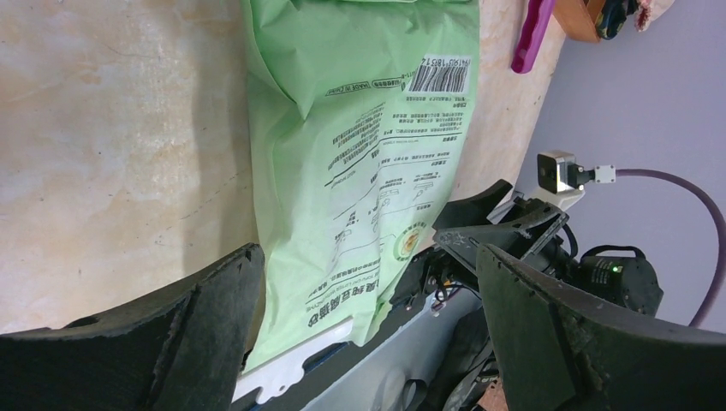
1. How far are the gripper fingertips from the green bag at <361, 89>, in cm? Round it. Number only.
11
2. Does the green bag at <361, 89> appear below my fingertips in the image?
no
